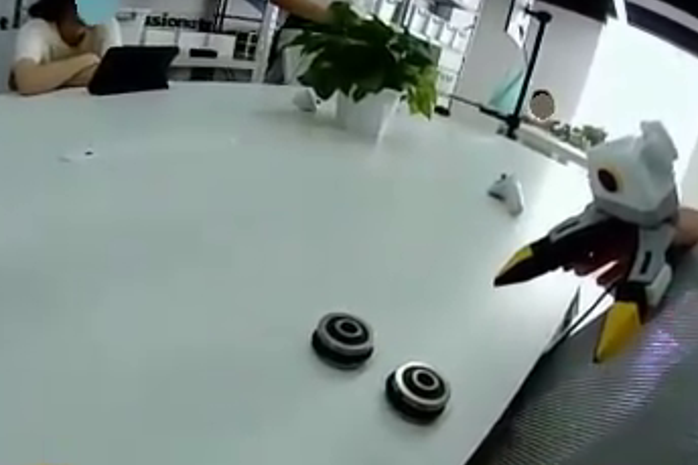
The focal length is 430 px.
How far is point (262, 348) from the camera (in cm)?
29.9
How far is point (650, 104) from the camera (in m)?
3.94
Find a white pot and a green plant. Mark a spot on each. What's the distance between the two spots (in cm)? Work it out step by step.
White pot: pixel (366, 118), depth ≈ 94.9 cm
Green plant: pixel (362, 57), depth ≈ 85.3 cm
Gap across the image ≈ 11.4 cm
Depth gap = 94.9 - 85.3 = 9.6 cm
Straight-line distance = √(gap across the image² + depth gap²) = √(11.4² + 9.6²) = 14.9 cm
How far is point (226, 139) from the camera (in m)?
0.70
